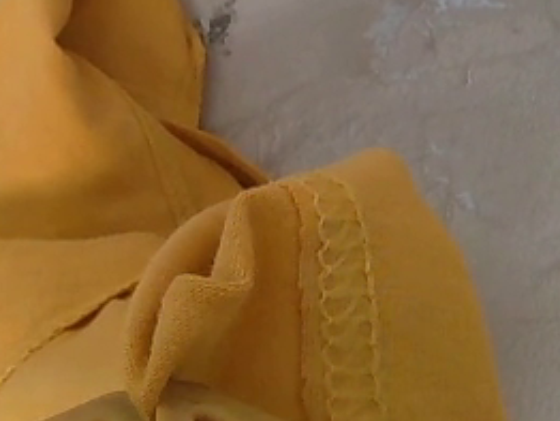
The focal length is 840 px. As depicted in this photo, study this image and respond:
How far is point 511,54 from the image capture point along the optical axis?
9.23 inches

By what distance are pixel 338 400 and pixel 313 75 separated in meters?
0.16

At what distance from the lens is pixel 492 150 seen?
0.769ft

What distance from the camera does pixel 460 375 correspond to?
0.363ft

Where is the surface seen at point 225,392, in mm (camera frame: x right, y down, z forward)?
(-7, 21, 100)

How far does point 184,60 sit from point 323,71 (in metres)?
0.04

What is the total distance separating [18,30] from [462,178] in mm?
133

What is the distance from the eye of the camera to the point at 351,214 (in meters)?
0.11

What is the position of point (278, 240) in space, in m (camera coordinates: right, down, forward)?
(0.000, 0.004, 0.106)

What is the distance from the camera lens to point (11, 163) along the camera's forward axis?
0.23 meters

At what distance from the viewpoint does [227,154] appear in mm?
242

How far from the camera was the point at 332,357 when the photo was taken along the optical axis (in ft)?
0.35

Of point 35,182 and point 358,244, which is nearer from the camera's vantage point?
point 358,244

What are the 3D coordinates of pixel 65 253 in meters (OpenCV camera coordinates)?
(-0.052, 0.010, 0.202)

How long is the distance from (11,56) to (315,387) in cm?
16.9

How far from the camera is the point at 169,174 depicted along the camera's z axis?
0.23 metres

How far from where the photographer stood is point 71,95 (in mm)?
219

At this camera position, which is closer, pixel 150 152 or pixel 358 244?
pixel 358 244

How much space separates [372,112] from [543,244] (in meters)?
0.06

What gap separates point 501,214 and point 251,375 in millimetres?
145
